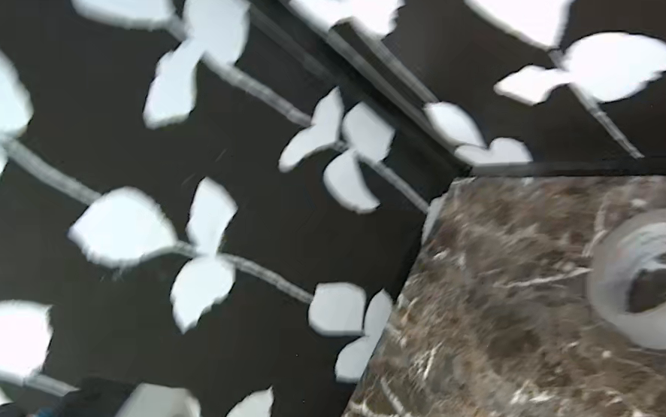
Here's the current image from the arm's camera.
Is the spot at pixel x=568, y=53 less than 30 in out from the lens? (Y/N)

Y

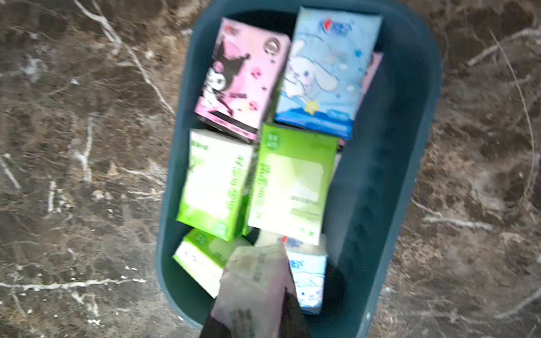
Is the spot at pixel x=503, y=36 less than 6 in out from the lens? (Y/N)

N

